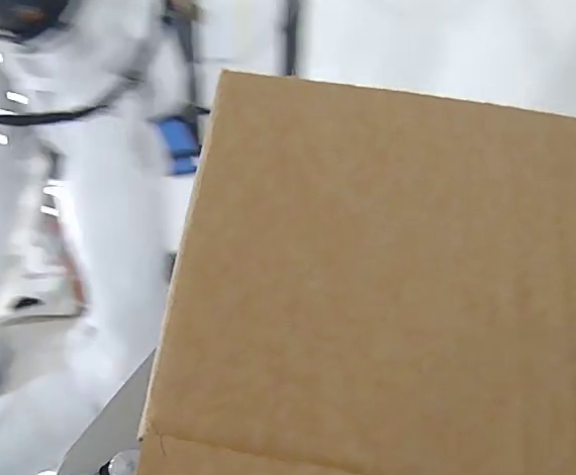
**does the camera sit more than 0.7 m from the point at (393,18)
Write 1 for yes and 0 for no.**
0

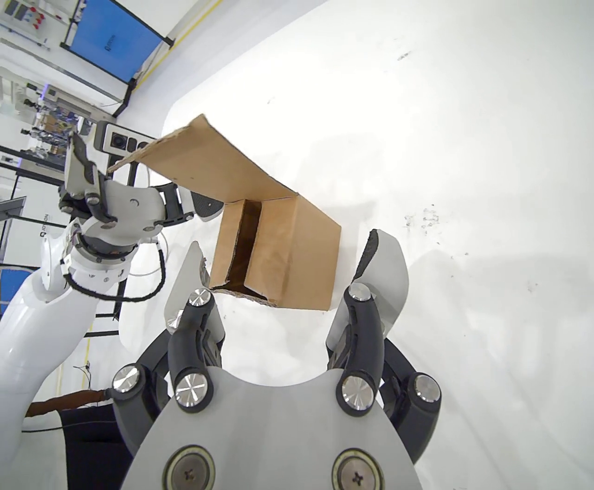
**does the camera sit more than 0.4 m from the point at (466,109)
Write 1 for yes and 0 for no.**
0

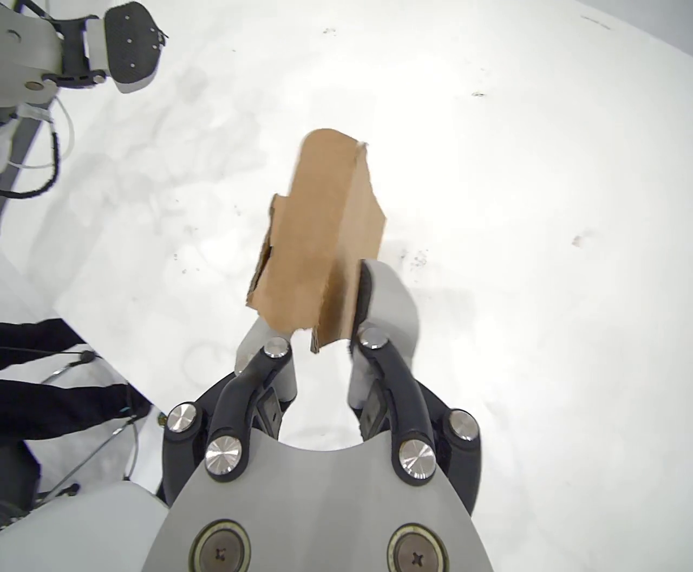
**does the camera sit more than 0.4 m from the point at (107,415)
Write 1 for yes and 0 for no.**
1

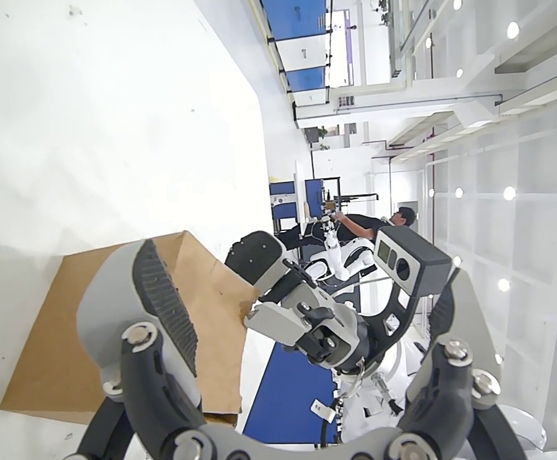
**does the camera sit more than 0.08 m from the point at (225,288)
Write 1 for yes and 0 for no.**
1

